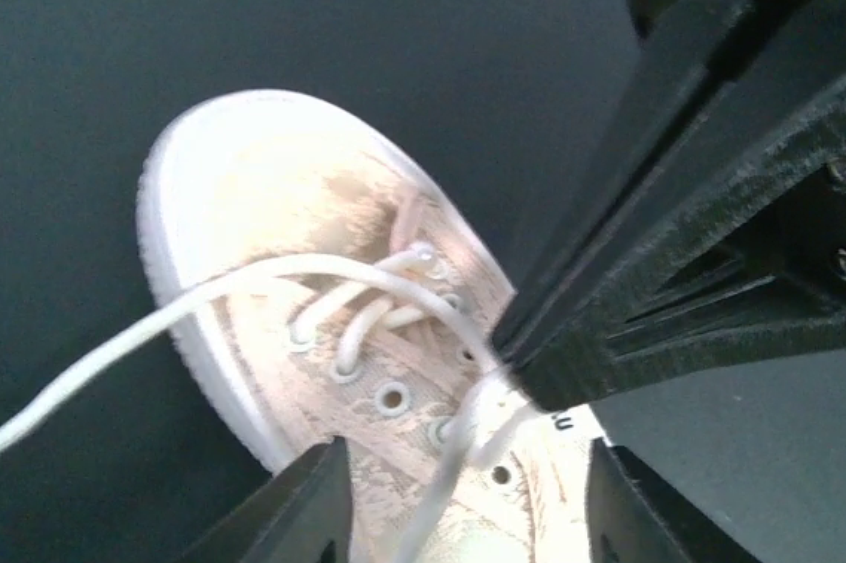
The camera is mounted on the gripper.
Question: Along the approach vector, what's the offset from the TCP to the shoe at column 271, row 211? I need it in millimetres. Digits only.
Answer: 94

Question: Before grasping, in my camera's picture, do I need to go up or down to point straight at the shoe at column 271, row 211?
Answer: up

Question: The shoe at column 271, row 211 right of the gripper? Reply YES or NO.
Answer: NO.

